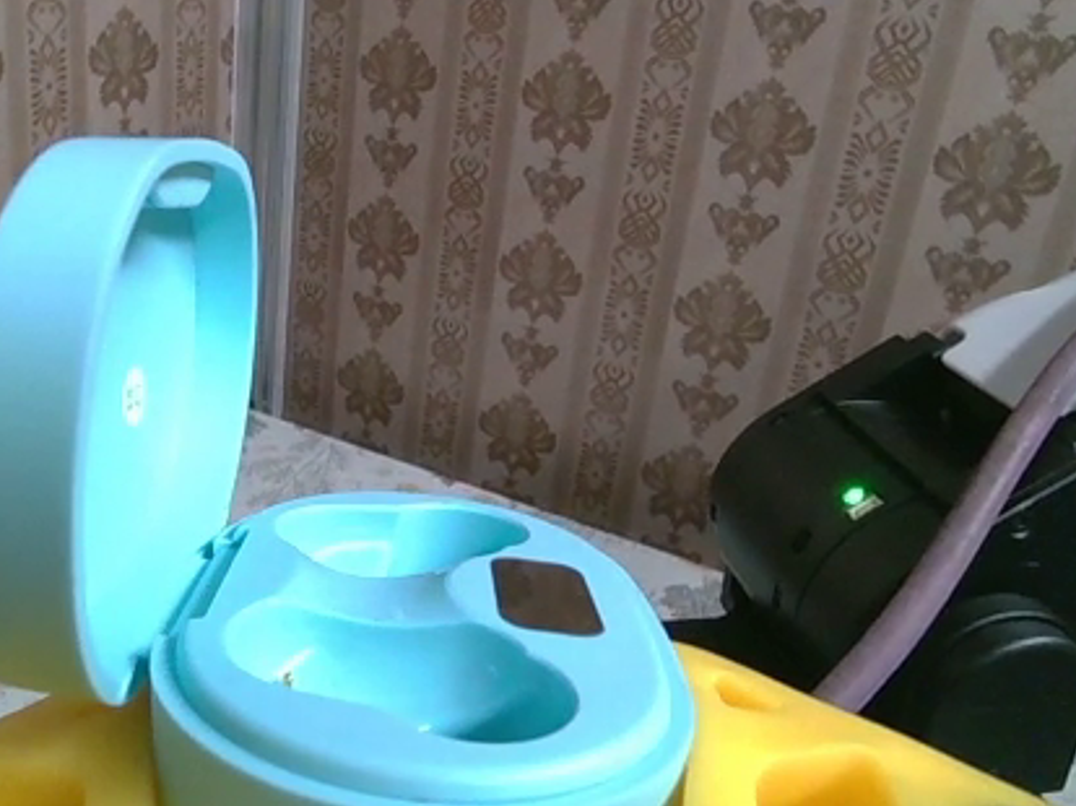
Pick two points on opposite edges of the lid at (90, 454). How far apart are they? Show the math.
Physical size ≈ 3.6 cm
Endpoints: (53, 692), (140, 139)
Size in pixels = √((140 − 53)² + (692 − 139)²) = 560 px
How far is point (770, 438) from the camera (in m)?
0.245
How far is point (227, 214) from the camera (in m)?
0.097
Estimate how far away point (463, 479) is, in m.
0.877
